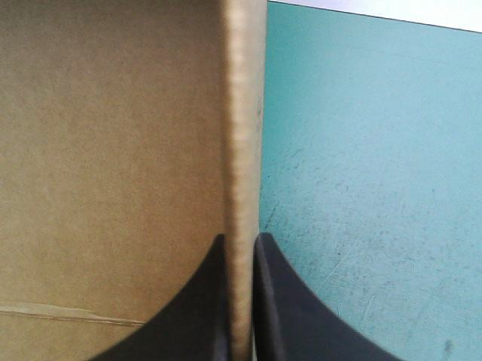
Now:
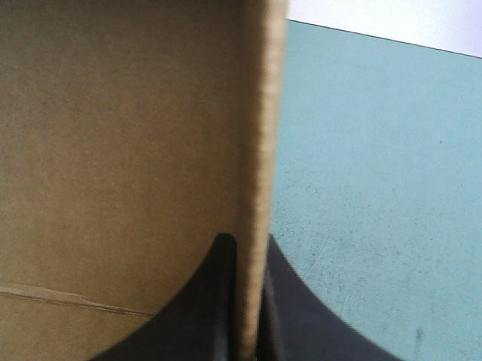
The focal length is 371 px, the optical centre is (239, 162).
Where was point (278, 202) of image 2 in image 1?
[306, 198]
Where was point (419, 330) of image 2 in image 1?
[448, 342]
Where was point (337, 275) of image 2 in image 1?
[362, 277]
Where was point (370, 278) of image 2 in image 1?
[399, 283]
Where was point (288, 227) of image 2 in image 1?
[314, 224]
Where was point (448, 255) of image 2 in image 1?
out of view
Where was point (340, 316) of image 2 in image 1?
[361, 318]
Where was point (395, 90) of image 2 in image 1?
[444, 82]
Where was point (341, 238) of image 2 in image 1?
[370, 239]
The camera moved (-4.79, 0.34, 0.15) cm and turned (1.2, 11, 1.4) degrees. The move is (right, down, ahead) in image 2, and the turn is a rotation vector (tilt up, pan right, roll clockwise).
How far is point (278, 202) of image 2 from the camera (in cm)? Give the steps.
In image 1: (306, 198)
Lens distortion: small
Without the rotation = (306, 198) rotated by (-1.2, -11, -1.4) degrees = (235, 204)
Disparity in x = 235 - 278 = -43 px
Pixels from centre = 235 - 239 = -4 px
Depth = (focal length × move right - pixels from centre × move ahead) / disparity = (371 × (-4.79) - (-4) × 0.15) / (-43) = (-1777.09 - (-0.6)) / (-43) = -1776.49 / (-43) = 41.3 cm
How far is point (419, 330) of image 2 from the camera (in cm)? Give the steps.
In image 1: (448, 342)
Lens distortion: small
Without the rotation = (448, 342) rotated by (-1.2, -11, -1.4) degrees = (368, 332)
Disparity in x = 368 - 419 = -51 px
Pixels from centre = 368 - 239 = 129 px
Depth = (focal length × move right - pixels from centre × move ahead) / disparity = (371 × (-4.79) - 129 × 0.15) / (-51) = (-1777.09 - 19.35) / (-51) = -1796.44 / (-51) = 35.2 cm
